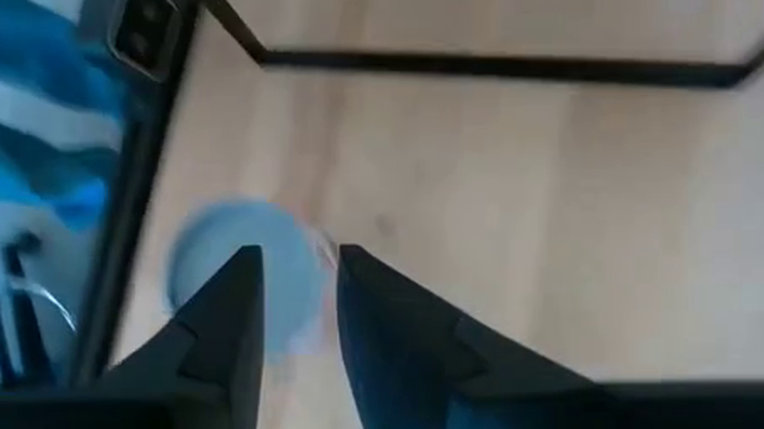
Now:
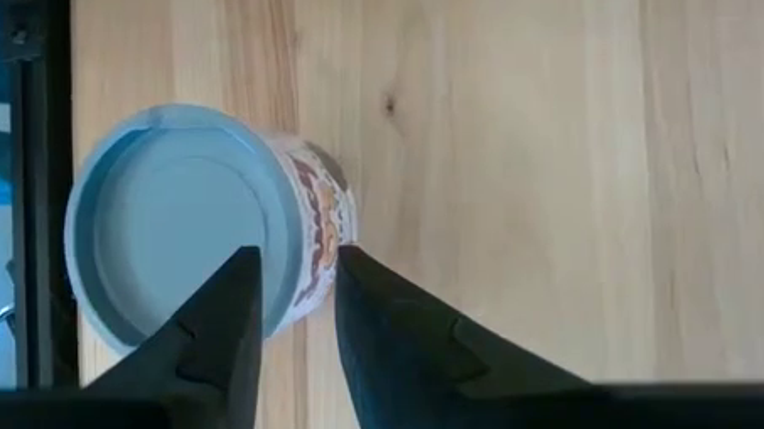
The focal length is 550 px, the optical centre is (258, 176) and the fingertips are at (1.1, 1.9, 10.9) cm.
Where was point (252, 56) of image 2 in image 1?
[303, 168]
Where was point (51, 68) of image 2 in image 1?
[153, 131]
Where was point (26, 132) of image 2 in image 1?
[124, 179]
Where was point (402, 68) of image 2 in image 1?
[399, 200]
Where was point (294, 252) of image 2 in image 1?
[304, 304]
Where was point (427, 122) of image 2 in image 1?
[406, 239]
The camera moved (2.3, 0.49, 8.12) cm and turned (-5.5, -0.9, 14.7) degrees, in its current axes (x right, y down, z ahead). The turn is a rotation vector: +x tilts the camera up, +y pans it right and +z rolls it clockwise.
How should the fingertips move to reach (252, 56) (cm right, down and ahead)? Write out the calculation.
In image 1: (303, 168)
Lens distortion: small
With the camera's turn undone = (303, 168) rotated by (5.5, 0.9, -14.7) degrees = (302, 103)
Shift in x = 302 − 252 = 50 px
Pixels from centre = 302 − 258 = 44 px
Depth = (focal length × move right − pixels from centre × move ahead) ÷ shift = (550 × 2.3 − 44 × 8.12) ÷ 50 = (1265 − 357.28) ÷ 50 = 907.72 ÷ 50 = 18.2 cm
Right of the camera = (x − centre x) × depth ÷ focal length = (252 − 258) × 18.2 ÷ 550 = -0.2 cm
Down from the camera = (y − centre y) × depth ÷ focal length = (56 − 176) × 18.2 ÷ 550 = -4.0 cm
Offset = (right, down, depth) − fingertips = (-0.2, -4.0, 18.2) − (1.1, 1.9, 10.9) = (-1.3, -5.9, 7.3) cm
Is that point where the fingertips would close? no
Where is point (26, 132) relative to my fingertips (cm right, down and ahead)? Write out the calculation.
In image 1: (124, 179)
Lens distortion: small
With the camera's turn undone = (124, 179) rotated by (5.5, 0.9, -14.7) degrees = (131, 160)
Shift in x = 131 − 26 = 105 px
Pixels from centre = 131 − 258 = -127 px
Depth = (focal length × move right − pixels from centre × move ahead) ÷ shift = (550 × 2.3 − (-127) × 8.12) ÷ 105 = (1265 − (-1031.24)) ÷ 105 = 2296.24 ÷ 105 = 21.9 cm
Right of the camera = (x − centre x) × depth ÷ focal length = (26 − 258) × 21.9 ÷ 550 = -9.2 cm
Down from the camera = (y − centre y) × depth ÷ focal length = (132 − 176) × 21.9 ÷ 550 = -1.8 cm
Offset = (right, down, depth) − fingertips = (-9.2, -1.8, 21.9) − (1.1, 1.9, 10.9) = (-10.3, -3.7, 11.0) cm
Is that point where the fingertips would close? no
